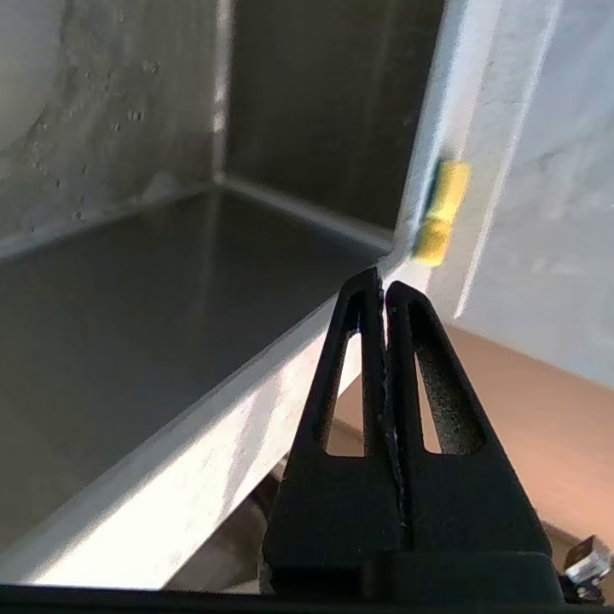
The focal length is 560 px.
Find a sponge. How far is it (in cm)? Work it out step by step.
Pixel: (439, 214)
Endpoints: (426, 264), (457, 160)
Size in the image = √((457 - 426)² + (264 - 160)²) = 109 px
Real size ≈ 10.3 cm
Depth = focal length · real size / size in the image = 560 · 10.3 / 109 = 52.9 cm
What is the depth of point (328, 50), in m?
0.472
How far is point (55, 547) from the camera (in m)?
0.233
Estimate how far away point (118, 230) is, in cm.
46.2
